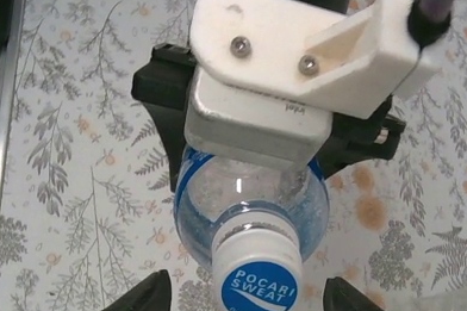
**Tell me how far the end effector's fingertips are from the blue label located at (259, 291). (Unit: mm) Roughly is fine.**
9

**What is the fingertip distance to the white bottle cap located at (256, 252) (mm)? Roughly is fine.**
12

